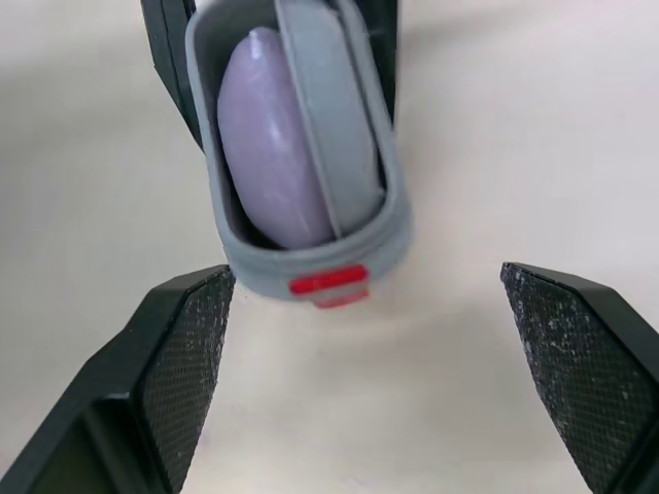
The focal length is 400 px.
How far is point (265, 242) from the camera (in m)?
0.092
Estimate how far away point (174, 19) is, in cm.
11.3
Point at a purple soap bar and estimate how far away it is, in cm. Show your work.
Pixel: (259, 115)
Endpoints: (239, 43), (293, 248)
Size in pixels = √((293 - 239)² + (248 - 43)²) = 212 px
Physical size ≈ 4.8 cm
Depth = focal length · physical size / size in pixels = 400 · 4.8 / 212 = 9.1 cm
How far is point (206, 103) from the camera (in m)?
0.101
